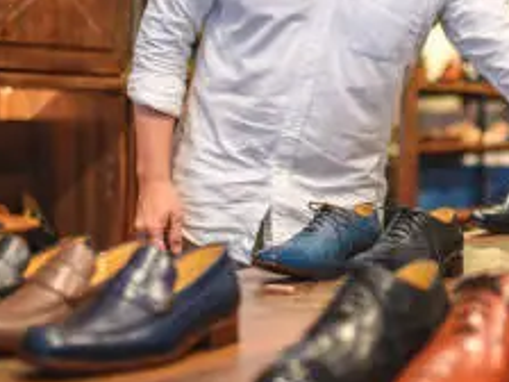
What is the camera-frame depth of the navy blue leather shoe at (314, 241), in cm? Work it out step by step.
Opposite edges: (283, 276), (371, 204)
Actual span across the line of sight ≈ 18.4 cm
Span in pixels = √((371 - 283)² + (276 - 204)²) = 114 px
Focal length ≈ 1290 px
Distance from the camera = focal length · actual span / span in pixels = 1290 · 18.4 / 114 = 208.2 cm
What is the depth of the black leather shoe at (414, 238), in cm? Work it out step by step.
Opposite edges: (355, 258), (463, 268)
Actual span across the line of sight ≈ 17.3 cm
Span in pixels = √((463 - 355)² + (268 - 258)²) = 108 px
Distance from the camera = focal length · actual span / span in pixels = 1290 · 17.3 / 108 = 206.6 cm
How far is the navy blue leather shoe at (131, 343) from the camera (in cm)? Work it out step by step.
Opposite edges: (21, 353), (241, 287)
Actual span across the line of sight ≈ 24.6 cm
Span in pixels = √((241 - 21)² + (353 - 287)²) = 230 px
Distance from the camera = focal length · actual span / span in pixels = 1290 · 24.6 / 230 = 138.0 cm
